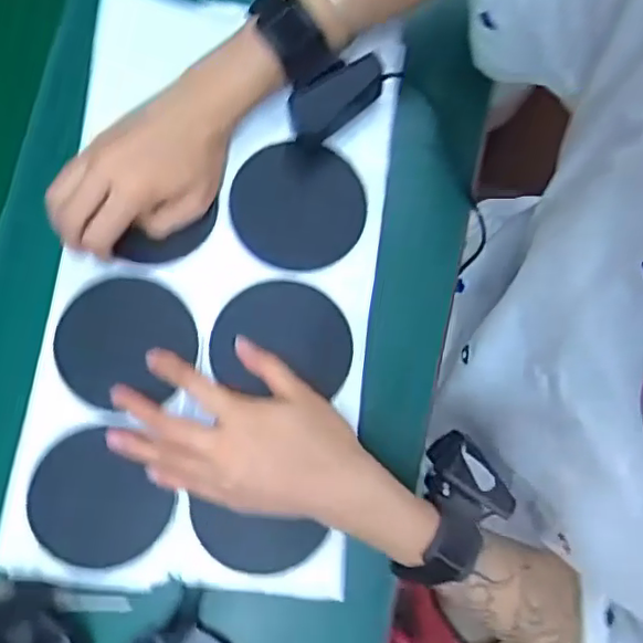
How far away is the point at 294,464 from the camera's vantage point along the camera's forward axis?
38.8 centimetres

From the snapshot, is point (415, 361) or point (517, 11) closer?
point (517, 11)

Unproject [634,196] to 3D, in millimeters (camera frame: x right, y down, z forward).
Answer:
(137, -55, 283)

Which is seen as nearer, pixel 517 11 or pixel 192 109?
pixel 517 11

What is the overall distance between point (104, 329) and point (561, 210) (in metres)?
0.295

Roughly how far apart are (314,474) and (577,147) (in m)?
0.229

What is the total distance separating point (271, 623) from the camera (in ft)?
1.524

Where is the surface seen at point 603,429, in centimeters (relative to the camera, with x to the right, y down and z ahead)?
(13.8, 5.3, 31.8)

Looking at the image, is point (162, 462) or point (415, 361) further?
point (415, 361)

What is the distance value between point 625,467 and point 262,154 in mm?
302

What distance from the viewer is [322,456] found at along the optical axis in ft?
1.270

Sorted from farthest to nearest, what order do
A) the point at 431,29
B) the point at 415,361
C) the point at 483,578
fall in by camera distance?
the point at 415,361 → the point at 431,29 → the point at 483,578

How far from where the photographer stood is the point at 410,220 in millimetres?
539

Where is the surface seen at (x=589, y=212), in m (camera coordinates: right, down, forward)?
(0.128, -0.052, 0.310)

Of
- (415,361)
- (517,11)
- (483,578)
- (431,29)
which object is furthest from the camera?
(415,361)

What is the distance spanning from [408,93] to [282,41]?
0.401ft

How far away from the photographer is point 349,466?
0.388m

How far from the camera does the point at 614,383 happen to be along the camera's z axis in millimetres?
310

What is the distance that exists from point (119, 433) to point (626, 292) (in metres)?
0.310

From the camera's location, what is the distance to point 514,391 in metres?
0.412

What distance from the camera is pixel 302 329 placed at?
43.8 centimetres

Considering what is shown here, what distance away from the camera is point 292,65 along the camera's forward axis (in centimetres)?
42.3

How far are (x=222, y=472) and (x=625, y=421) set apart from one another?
0.229 m
